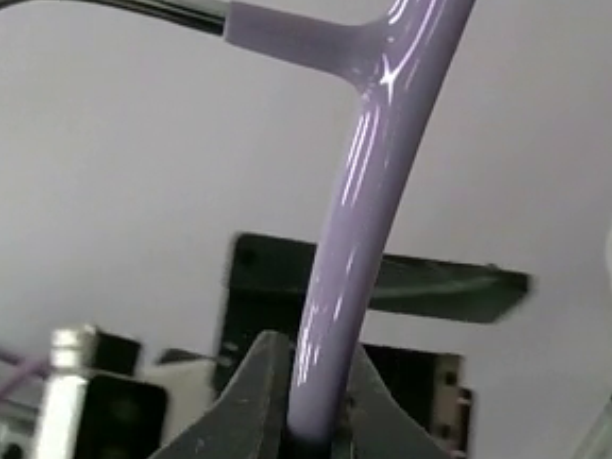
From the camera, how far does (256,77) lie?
0.74m

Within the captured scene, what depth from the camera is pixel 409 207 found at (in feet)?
2.60

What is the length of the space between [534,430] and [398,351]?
0.64 meters

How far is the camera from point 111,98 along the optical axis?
0.75m

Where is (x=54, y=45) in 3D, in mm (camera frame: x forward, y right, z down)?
(729, -219, -160)

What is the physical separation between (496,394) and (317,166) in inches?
12.76

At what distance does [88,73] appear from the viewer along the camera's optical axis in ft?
2.42

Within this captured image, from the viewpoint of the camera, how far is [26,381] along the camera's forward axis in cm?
87.2

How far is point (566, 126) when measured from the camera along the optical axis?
2.478ft

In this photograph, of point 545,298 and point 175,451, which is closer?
point 175,451

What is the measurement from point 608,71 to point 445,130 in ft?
0.50

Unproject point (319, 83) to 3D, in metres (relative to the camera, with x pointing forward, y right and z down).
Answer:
(0.739, 0.013, -0.129)

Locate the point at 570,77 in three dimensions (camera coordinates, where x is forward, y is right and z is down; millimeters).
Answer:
(735, 236, -136)

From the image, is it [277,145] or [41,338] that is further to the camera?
[41,338]

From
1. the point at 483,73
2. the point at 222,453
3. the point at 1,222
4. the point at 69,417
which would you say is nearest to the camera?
the point at 222,453

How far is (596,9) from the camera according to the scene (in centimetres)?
70.9

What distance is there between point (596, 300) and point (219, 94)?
1.400 feet

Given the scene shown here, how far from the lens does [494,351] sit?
86.4 cm

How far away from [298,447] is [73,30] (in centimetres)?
68.7

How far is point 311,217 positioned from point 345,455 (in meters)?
0.71

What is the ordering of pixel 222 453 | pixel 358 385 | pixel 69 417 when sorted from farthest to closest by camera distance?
1. pixel 69 417
2. pixel 358 385
3. pixel 222 453

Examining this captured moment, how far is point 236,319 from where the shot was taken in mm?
321

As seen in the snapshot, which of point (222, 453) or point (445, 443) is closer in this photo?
point (222, 453)
